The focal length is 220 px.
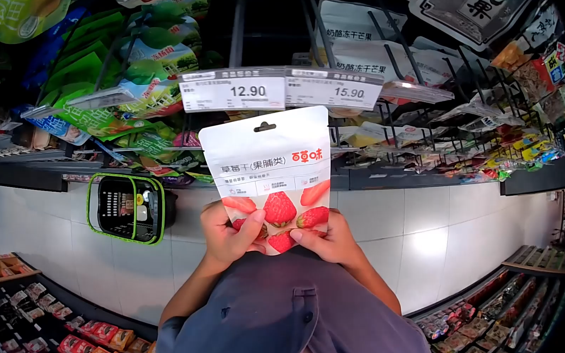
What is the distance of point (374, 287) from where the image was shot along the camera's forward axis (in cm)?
33.9

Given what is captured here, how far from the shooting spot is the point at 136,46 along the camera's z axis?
256 mm

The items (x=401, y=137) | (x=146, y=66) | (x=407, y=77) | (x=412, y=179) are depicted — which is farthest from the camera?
(x=412, y=179)

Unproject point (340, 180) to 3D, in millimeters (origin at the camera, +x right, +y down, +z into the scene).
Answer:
(383, 29, 1414)

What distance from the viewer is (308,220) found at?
0.940 feet

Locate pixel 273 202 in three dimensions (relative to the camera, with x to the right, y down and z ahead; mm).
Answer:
(-11, 30, 256)

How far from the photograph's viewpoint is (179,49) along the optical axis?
0.291 meters

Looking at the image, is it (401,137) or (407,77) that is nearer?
(407,77)

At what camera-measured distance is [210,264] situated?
29.7 cm

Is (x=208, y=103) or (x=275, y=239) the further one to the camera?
(x=275, y=239)

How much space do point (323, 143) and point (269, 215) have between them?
109mm

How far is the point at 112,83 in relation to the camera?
0.701ft

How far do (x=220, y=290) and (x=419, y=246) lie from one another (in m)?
1.850

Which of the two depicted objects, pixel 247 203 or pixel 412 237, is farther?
pixel 412 237

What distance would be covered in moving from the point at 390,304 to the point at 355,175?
3.491 ft

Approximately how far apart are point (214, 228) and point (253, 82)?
18.3 centimetres

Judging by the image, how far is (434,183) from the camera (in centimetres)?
135.2

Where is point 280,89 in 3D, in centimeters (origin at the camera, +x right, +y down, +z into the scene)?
(-0.1, -7.9, 18.7)

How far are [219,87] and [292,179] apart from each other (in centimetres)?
12.6

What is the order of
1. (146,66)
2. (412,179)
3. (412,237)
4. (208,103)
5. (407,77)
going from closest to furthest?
(208,103), (146,66), (407,77), (412,179), (412,237)

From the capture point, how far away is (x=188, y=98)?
0.189 m

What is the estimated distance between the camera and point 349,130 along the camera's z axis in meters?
0.585

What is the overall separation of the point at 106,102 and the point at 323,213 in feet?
1.263
